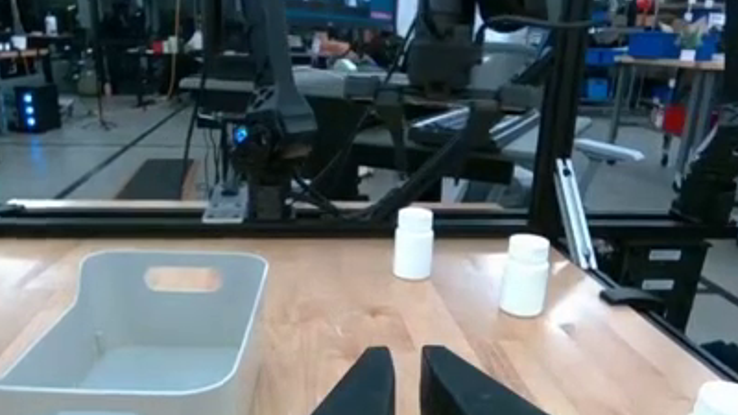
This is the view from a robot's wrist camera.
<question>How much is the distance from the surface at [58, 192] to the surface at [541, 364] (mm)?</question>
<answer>about 3211 mm</answer>
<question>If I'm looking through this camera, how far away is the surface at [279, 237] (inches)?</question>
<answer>about 30.0 in</answer>
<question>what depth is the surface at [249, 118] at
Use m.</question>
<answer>about 0.730 m</answer>
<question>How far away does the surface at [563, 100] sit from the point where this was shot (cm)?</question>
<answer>about 75.8 cm</answer>
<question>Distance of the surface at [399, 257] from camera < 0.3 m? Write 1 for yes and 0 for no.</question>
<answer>0</answer>
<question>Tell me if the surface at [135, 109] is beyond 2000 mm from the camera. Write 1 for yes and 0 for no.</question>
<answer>1</answer>
